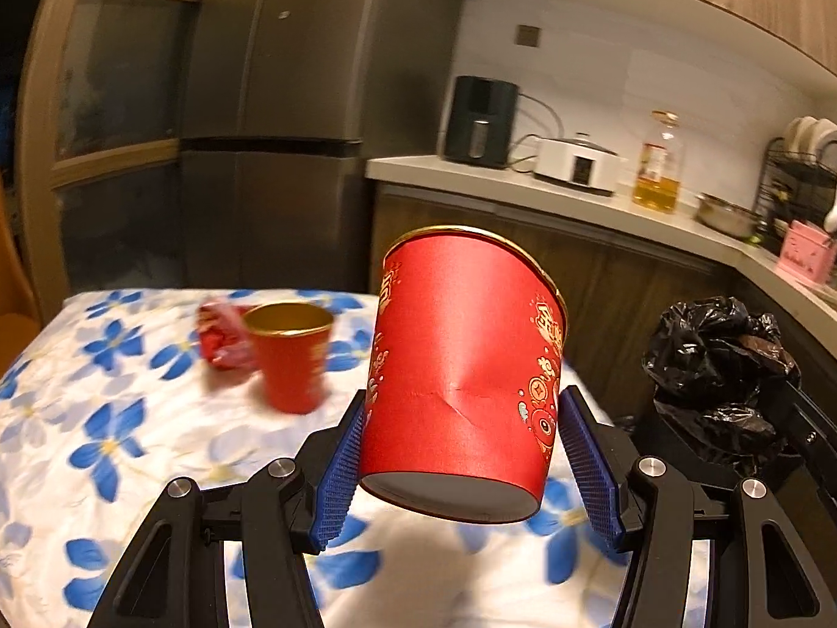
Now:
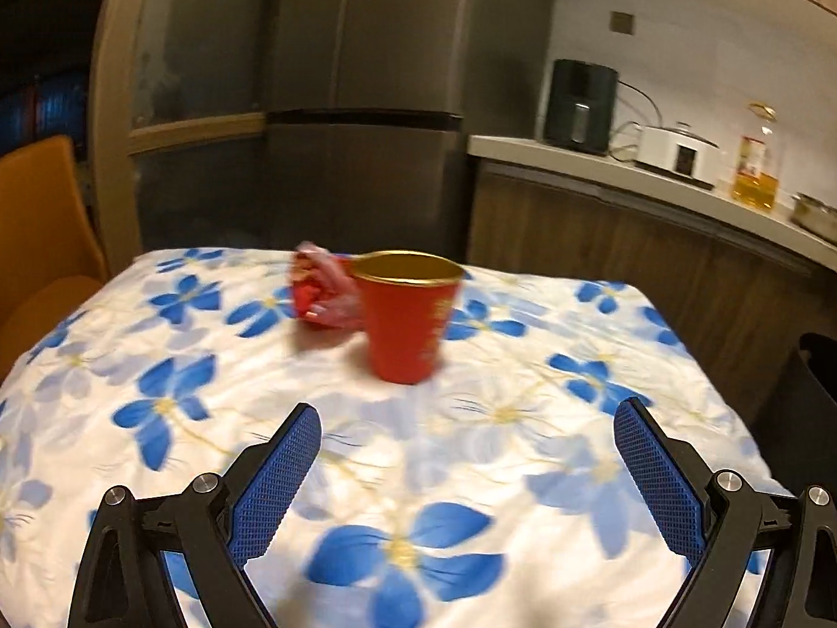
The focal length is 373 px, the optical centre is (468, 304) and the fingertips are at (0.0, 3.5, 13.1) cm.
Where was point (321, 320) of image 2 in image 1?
[225, 362]
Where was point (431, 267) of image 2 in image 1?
[310, 314]
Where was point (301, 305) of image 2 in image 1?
[207, 352]
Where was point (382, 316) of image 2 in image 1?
[272, 360]
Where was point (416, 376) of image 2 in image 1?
[305, 407]
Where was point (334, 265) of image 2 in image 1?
[233, 314]
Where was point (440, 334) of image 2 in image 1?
[323, 371]
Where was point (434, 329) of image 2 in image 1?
[315, 368]
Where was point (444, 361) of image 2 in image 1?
[330, 392]
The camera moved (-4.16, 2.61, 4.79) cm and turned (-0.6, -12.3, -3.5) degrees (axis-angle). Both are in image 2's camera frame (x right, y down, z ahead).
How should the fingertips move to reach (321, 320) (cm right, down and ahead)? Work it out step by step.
In image 1: (225, 362)
Lens distortion: too large to triangulate
Depth by eye ≈ 28.0 cm
Right of the camera ≈ -11.7 cm
Down from the camera ≈ 1.2 cm
From the fingertips = (right, down, depth) − fingertips = (-11.7, 1.2, 28.0) − (0.0, 3.5, 13.1) = (-11.7, -2.3, 14.9) cm
Would the fingertips close on that exact spot? no
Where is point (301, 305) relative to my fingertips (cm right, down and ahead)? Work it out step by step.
In image 1: (207, 352)
Lens distortion: too large to triangulate
Depth by eye ≈ 26.3 cm
Right of the camera ≈ -12.7 cm
Down from the camera ≈ 0.0 cm
From the fingertips = (right, down, depth) − fingertips = (-12.7, 0.0, 26.3) − (0.0, 3.5, 13.1) = (-12.7, -3.5, 13.2) cm
Would the fingertips close on that exact spot? no
